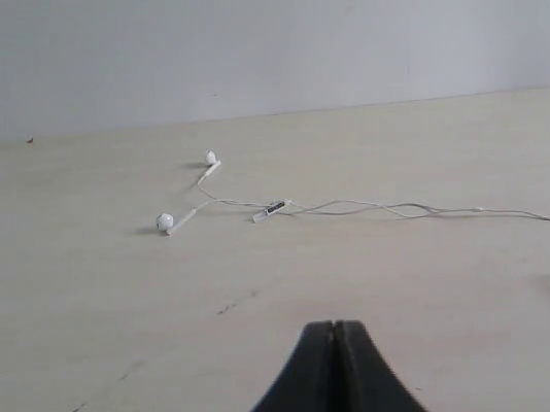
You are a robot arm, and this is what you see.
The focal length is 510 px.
<question>From fingertips to the remote at 272,208, what's the distance?
(1) 0.373 m (2) 0.560 m (3) 0.840 m (4) 0.249 m</question>
<answer>(1)</answer>
<question>Does the end effector have to travel left to line up with the earbuds at 166,221?
(1) Yes (2) No</question>
<answer>(1)</answer>
<question>How far ahead of the fingertips is the earbuds at 166,221, measured along the gripper's pointing direction?
(1) 0.603 m (2) 0.332 m</question>
<answer>(2)</answer>
